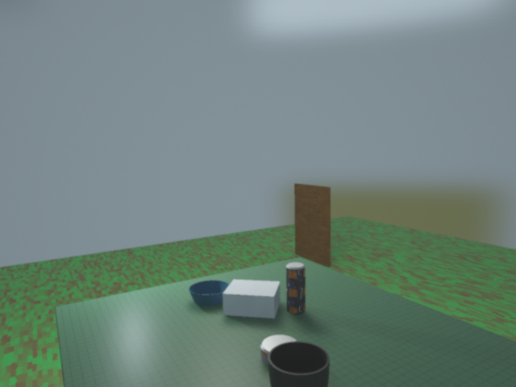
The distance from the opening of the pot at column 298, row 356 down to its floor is 6.0 cm.
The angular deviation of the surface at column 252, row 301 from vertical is 0°.
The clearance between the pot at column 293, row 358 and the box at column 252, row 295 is 24.0 cm.
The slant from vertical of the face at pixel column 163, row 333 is 90°.
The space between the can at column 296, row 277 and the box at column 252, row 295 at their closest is 2.6 cm.
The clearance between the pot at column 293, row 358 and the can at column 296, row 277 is 25.7 cm.
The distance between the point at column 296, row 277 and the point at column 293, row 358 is 27.4 cm.
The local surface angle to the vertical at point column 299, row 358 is 5°.
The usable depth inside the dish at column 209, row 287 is 3.7 cm.
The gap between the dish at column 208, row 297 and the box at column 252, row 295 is 1.0 cm.
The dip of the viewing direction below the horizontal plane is 7°.
